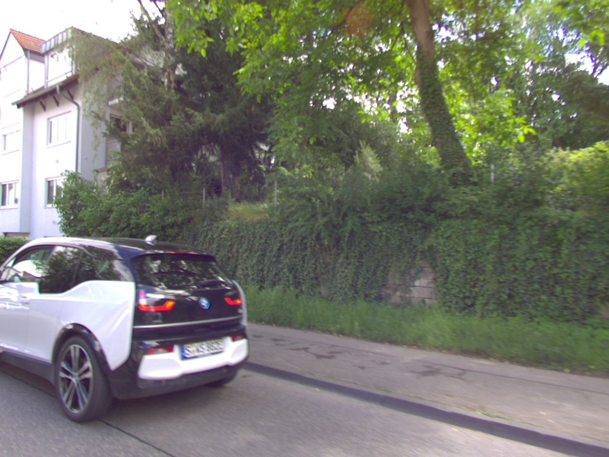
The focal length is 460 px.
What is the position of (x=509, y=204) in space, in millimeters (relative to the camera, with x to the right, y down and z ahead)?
(3436, -406, 8286)

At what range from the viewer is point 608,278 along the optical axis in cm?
744

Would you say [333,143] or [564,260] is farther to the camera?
[333,143]

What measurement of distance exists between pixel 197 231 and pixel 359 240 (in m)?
4.72

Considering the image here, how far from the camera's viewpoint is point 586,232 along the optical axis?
769cm

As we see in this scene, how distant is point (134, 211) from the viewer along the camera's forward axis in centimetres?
1321

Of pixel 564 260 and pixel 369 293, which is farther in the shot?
pixel 369 293

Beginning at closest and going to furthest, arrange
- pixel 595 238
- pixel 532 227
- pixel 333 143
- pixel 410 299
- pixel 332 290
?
pixel 595 238, pixel 532 227, pixel 410 299, pixel 332 290, pixel 333 143

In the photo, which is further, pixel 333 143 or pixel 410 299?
pixel 333 143

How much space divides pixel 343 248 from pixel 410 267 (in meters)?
1.46

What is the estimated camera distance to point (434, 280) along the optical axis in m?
8.93

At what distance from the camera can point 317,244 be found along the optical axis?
10.3 meters

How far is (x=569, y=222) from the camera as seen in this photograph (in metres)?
7.79

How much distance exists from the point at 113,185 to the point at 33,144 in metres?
8.93

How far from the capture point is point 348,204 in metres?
9.92

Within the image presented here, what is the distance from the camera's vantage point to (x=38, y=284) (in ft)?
43.8

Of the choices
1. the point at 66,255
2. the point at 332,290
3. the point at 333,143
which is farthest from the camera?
the point at 66,255

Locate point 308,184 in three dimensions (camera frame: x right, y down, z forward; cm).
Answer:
(7, -85, 923)

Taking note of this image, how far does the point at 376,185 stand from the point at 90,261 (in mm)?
13488

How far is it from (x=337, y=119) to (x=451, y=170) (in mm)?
2715

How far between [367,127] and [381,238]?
36.4 ft

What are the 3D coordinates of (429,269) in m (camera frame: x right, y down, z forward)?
(2.32, 0.75, 9.04)

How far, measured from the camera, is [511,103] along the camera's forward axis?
9.90 meters
